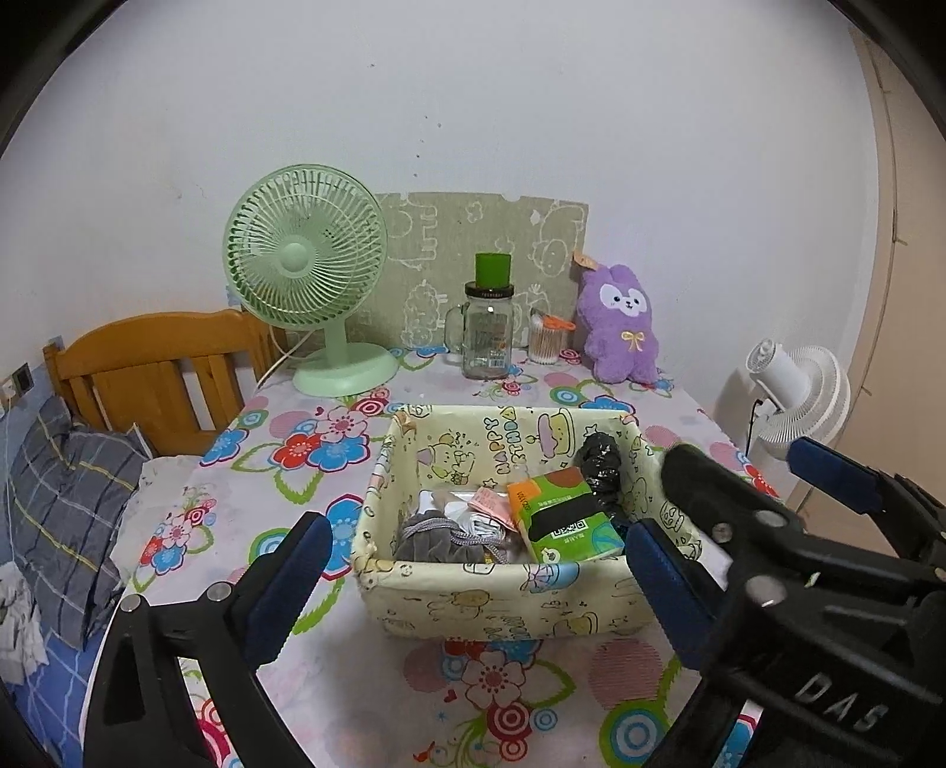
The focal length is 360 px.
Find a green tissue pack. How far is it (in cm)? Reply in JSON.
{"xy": [562, 513], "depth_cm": 21.5}
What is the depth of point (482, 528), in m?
0.229
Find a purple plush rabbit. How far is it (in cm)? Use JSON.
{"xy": [620, 325], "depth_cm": 53.9}
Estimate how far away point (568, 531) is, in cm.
20.5
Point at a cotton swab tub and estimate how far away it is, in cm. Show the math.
Location: (547, 339)
Edge pixels: (530, 334), (566, 346)
Size in the image = √((566 - 530)² + (346 - 334)²) = 38 px
True size ≈ 6.6 cm
Distance from the camera = focal length × true size / size in the image = 360 × 6.6 / 38 = 62.5 cm
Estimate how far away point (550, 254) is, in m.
0.594
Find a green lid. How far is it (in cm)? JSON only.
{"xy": [493, 270], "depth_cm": 47.8}
